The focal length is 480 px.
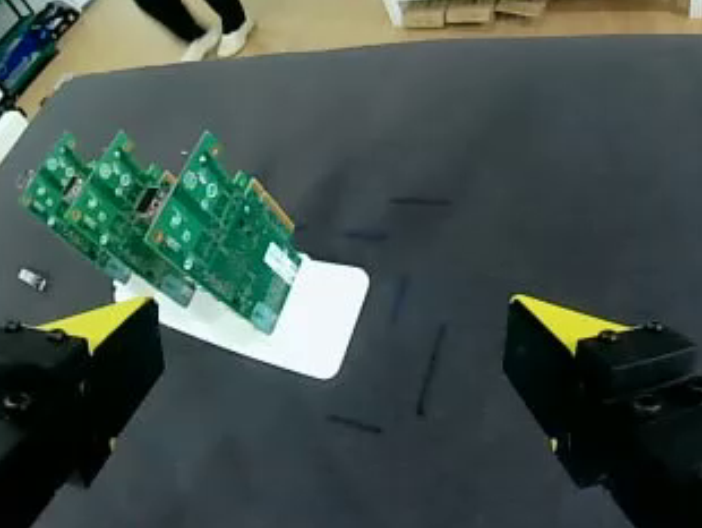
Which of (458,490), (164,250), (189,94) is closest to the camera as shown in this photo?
(164,250)

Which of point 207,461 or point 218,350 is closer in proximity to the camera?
point 207,461

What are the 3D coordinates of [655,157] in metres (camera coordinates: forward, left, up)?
(0.274, -0.208, 0.060)

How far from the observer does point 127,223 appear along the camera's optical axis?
27.1cm

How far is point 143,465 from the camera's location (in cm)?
30.9

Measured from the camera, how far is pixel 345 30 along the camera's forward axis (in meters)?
1.750

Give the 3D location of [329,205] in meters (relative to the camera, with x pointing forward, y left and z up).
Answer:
(0.365, 0.016, 0.045)

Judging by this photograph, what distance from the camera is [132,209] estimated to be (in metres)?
0.272

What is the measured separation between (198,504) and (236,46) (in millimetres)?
2035

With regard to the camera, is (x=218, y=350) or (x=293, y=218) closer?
(x=218, y=350)

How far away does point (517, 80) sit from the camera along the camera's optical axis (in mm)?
352

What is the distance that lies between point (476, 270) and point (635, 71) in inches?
8.19

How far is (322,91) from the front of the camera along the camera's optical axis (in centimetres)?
43.5

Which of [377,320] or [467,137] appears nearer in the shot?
[377,320]

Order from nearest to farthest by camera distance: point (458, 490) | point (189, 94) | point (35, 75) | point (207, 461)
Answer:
1. point (458, 490)
2. point (207, 461)
3. point (189, 94)
4. point (35, 75)

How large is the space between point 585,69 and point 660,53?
0.230ft

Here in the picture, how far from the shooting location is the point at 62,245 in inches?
18.71

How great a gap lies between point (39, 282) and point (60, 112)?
1.210ft

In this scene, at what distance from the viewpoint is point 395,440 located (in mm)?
265

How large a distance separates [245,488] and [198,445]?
0.049m

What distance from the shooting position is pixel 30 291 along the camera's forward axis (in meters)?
0.460

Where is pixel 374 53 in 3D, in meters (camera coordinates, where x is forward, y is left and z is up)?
(0.435, -0.024, 0.205)

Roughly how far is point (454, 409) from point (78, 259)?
400 mm
